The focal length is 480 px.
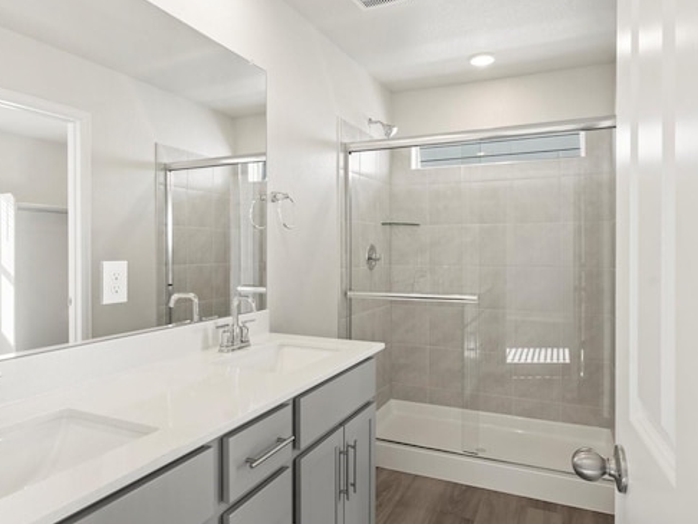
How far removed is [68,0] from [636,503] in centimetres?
179

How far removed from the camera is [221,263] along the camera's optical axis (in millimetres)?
2014

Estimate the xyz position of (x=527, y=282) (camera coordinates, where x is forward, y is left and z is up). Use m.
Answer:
(3.00, -1.13, -0.13)

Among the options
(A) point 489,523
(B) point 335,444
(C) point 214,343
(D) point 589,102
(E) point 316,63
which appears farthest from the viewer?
(D) point 589,102

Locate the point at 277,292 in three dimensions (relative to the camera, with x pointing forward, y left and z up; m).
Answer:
(2.34, 0.34, -0.15)

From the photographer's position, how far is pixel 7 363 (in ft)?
4.09

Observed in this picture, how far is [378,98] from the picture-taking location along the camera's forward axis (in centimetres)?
354

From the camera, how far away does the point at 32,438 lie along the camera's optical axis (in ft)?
3.63

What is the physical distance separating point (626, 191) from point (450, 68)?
9.24 ft

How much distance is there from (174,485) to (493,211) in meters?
2.55

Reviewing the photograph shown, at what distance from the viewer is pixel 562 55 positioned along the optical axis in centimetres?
303

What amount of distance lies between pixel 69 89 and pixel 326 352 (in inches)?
48.7

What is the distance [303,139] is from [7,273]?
1.59 m

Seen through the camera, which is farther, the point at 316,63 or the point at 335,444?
the point at 316,63

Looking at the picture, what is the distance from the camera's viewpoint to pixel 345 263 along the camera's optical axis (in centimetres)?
298

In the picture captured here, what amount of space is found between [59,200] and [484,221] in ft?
7.86

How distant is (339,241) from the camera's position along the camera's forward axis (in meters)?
2.92

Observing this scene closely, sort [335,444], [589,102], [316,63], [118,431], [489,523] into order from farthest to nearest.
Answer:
[589,102], [316,63], [489,523], [335,444], [118,431]

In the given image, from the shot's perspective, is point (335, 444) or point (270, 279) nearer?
point (335, 444)

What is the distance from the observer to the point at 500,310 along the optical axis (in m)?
3.06

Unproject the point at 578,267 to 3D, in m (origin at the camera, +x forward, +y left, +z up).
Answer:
(2.85, -1.37, -0.03)

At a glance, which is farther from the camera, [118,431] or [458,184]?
[458,184]

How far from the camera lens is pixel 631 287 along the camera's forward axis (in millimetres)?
703
